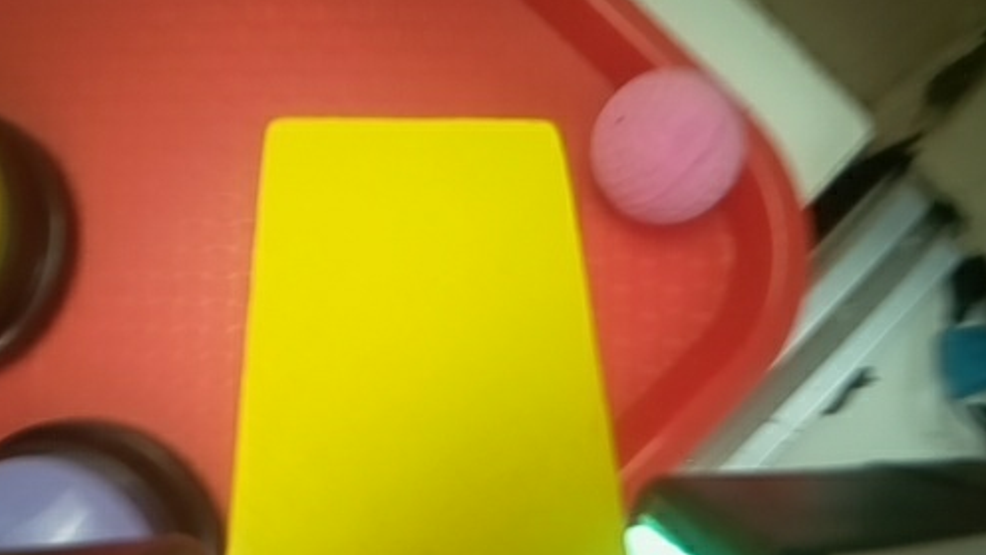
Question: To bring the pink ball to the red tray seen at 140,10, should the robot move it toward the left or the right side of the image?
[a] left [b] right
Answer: a

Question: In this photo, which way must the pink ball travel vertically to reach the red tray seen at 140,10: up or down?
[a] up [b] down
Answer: a

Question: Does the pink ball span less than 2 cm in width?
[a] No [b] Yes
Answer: a

